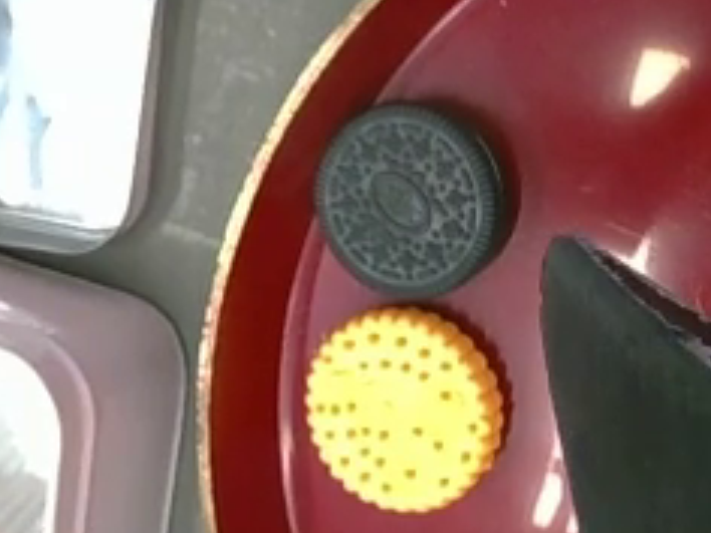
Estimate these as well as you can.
i wonder if the orange round @ <405, 408> is wider than 7.9 cm
Yes or no?
Answer:
No
how far away is the black round @ <411, 200> from the orange round @ <405, 408>
I need it in cm.
Answer:
5.0
How far off is the black round @ <411, 200> from whoever took this picture? I need it in cm.
Answer:
27.0
